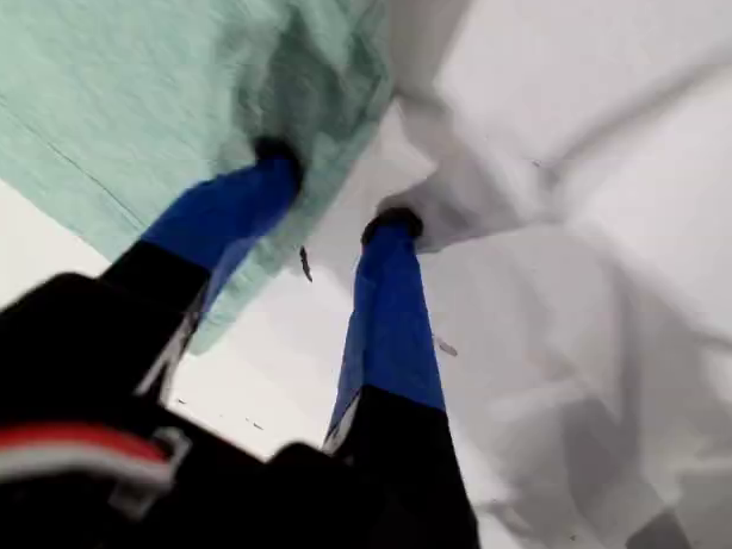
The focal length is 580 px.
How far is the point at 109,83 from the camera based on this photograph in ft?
0.581

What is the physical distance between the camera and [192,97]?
0.169 metres

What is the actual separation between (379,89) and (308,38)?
0.85 inches

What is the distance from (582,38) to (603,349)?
90 mm

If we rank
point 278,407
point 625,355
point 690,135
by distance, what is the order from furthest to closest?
1. point 278,407
2. point 625,355
3. point 690,135

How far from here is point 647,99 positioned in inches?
5.19

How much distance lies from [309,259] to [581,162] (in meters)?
0.090

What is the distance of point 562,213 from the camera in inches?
6.07

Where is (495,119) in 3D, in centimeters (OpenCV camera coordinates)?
(3.2, -3.9, 14.6)

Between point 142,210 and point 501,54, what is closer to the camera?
point 501,54

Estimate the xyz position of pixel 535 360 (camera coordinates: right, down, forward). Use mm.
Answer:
(54, 27, 185)

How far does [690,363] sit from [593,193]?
0.197 ft

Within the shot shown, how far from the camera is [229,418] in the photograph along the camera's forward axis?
0.268 m

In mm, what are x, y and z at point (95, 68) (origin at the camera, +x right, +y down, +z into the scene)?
(-80, -61, 175)

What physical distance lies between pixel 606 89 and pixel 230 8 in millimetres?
93

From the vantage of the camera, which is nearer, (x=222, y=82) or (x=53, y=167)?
(x=222, y=82)

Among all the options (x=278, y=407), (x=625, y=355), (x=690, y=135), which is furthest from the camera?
(x=278, y=407)

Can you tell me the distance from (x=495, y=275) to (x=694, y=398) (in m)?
0.068

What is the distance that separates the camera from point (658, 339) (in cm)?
16.6

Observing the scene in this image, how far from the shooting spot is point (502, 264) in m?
0.170

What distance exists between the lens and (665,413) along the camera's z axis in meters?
0.179

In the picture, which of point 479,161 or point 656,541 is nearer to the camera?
point 479,161

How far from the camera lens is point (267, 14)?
5.72 inches
